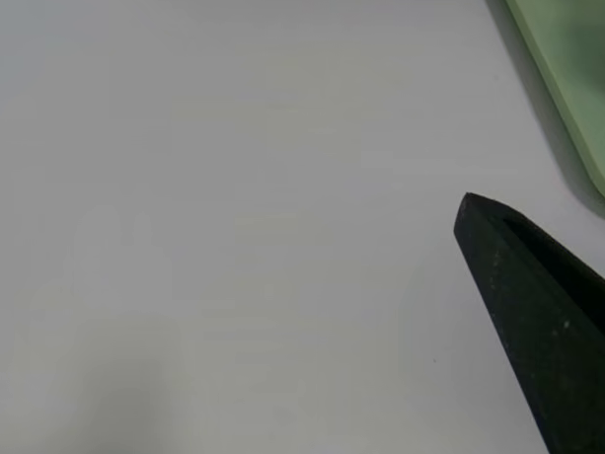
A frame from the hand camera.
1. How far back from the surface at 165,367 is the surface at 50,164 along the optical axis?
A: 117 mm
B: 58 mm
B: 58 mm
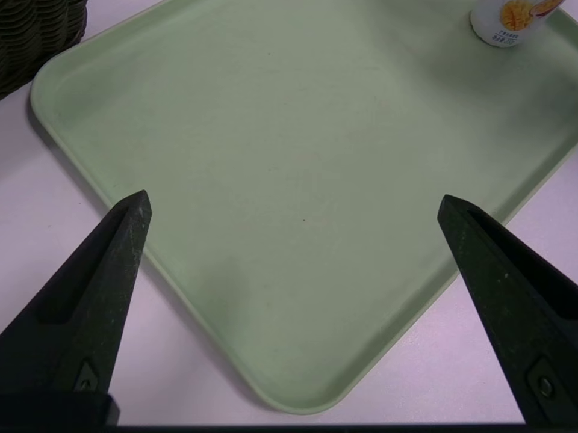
2. How far back from the surface at 185,332 is the surface at 394,54 along the optical axis?
A: 45 mm
B: 64 mm
C: 91 mm
C: 91 mm
